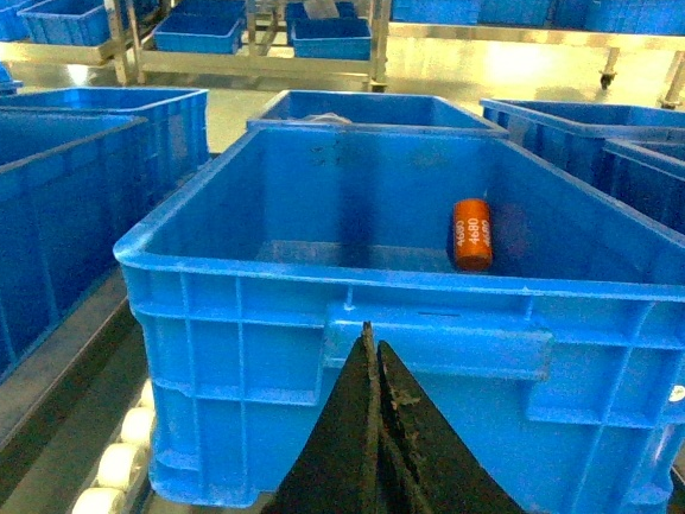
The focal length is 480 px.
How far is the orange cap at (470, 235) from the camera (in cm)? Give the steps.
Real size ≈ 4.3 cm
Endpoints: (454, 235), (490, 235)
Size in pixels = 490 - 454 = 36 px
Depth = focal length × real size / size in pixels = 480 × 4.3 / 36 = 57.3 cm
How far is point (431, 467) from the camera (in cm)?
6.4
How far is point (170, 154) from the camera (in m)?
0.829
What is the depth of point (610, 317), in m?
0.219
